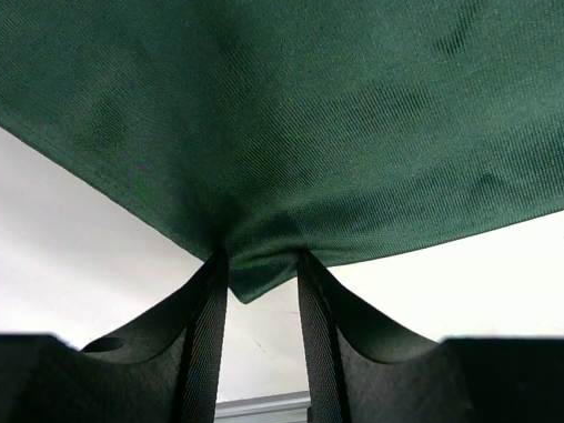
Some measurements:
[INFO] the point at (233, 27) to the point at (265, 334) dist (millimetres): 146
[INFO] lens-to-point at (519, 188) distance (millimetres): 117
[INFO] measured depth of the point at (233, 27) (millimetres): 91
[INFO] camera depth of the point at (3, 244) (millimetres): 152
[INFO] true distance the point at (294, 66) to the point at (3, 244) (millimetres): 124
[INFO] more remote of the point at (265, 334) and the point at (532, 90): point at (265, 334)
